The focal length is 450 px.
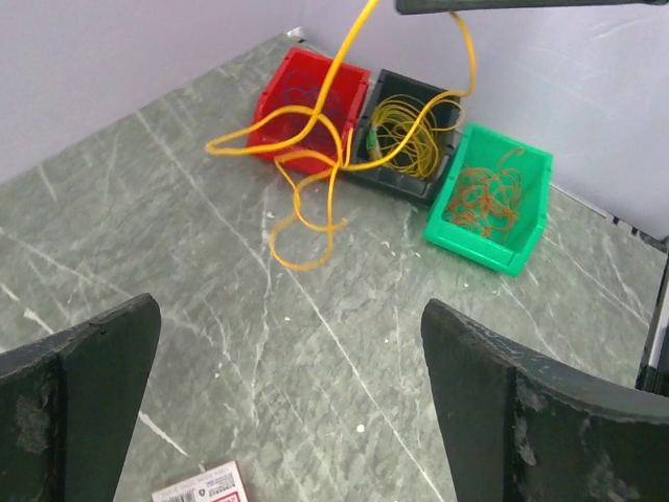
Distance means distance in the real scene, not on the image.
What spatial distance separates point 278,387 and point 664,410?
1.303 feet

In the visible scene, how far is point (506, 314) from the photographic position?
0.542 m

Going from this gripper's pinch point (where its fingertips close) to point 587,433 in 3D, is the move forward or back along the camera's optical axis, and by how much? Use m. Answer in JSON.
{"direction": "back", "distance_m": 0.085}

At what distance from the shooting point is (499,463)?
0.092 metres

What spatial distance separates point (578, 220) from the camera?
669mm

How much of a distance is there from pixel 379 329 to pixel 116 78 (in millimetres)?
452

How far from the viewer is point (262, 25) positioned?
74.6 centimetres

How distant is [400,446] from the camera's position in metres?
0.426

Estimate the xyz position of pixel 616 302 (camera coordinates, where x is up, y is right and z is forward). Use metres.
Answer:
(-0.066, 0.357, 0.590)

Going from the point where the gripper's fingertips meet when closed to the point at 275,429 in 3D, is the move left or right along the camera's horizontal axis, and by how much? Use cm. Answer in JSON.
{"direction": "left", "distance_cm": 3.9}

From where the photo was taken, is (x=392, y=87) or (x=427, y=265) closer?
(x=427, y=265)

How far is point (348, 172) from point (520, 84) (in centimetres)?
32.0

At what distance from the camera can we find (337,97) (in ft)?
2.145

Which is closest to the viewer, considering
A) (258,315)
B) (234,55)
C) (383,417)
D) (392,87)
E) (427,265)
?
(383,417)

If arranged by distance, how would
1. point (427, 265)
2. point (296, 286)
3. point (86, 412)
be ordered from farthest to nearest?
point (427, 265) > point (296, 286) > point (86, 412)

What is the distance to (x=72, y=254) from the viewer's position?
1.526ft

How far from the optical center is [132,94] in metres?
0.593

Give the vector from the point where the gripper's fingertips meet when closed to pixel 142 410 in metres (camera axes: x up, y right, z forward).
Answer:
(-0.125, -0.157, 0.244)

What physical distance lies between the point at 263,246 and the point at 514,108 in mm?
466

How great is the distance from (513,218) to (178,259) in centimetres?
42.9

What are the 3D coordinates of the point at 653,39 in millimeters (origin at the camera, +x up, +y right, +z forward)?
(262, 394, 578)

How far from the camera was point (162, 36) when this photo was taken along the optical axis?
58.3 cm

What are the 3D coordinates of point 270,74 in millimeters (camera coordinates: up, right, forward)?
(283, -104, 720)

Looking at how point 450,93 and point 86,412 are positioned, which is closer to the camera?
point 86,412

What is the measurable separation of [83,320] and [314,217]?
0.931ft

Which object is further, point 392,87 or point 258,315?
point 392,87

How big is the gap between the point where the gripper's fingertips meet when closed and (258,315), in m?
0.333
